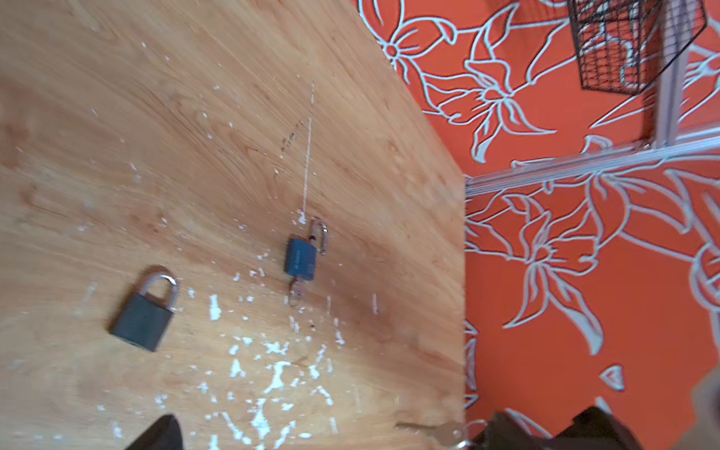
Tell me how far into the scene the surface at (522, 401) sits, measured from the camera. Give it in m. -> Approximately 0.737 m
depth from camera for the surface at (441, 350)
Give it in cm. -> Approximately 65.9 cm
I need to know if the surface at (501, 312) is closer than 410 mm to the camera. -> No
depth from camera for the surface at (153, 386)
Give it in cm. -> Approximately 23.0 cm
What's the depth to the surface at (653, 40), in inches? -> Approximately 22.7 in
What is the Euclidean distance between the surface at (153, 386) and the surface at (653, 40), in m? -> Approximately 0.791 m
